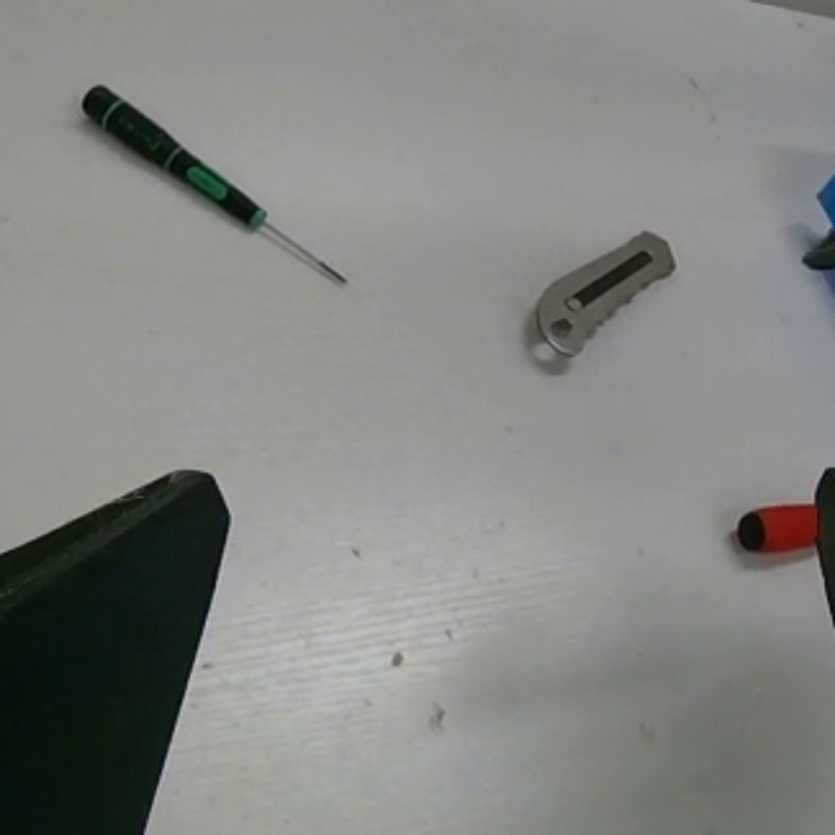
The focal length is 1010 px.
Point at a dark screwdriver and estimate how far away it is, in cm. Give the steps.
Pixel: (109, 109)
Edges: (86, 95), (345, 284)
Size in the image = sqrt((345 - 86)**2 + (284 - 95)**2) = 321 px
Actual size ~ 14.7 cm
Distance from the camera = focal length * actual size / size in the image = 1010 * 14.7 / 321 = 46.3 cm
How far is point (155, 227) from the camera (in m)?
0.453
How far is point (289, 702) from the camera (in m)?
0.360
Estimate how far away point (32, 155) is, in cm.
44.7
